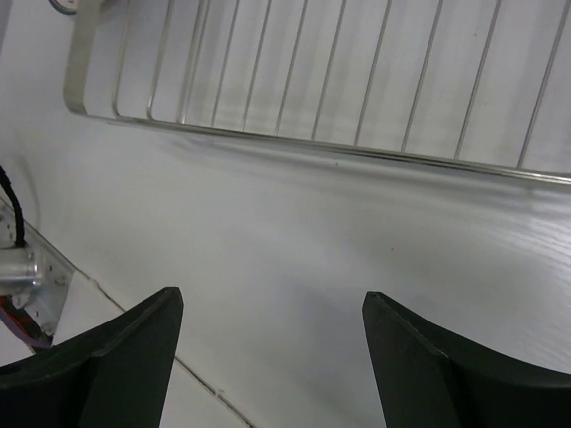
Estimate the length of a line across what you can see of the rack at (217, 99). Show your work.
True size ≈ 28.4 cm
Edges: (64, 94), (546, 94)
Apparent size = 546 - 64 = 482 px
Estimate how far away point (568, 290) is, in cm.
19.7
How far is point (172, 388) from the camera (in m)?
0.340
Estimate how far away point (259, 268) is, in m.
0.300
